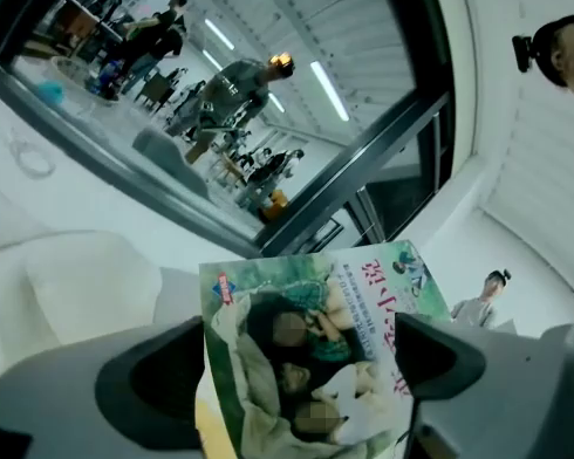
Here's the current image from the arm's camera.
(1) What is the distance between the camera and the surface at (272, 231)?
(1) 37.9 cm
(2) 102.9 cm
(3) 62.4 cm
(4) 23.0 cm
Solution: 2
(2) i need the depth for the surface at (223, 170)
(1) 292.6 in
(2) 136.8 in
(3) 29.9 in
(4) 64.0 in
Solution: 2
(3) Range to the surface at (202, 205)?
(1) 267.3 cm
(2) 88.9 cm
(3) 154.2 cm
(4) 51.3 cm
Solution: 2
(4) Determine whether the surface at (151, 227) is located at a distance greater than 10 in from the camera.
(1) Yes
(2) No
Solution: 1
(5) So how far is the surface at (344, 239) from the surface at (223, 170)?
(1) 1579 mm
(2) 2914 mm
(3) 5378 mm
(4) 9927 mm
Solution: 2
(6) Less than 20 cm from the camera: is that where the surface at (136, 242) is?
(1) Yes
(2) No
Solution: 2
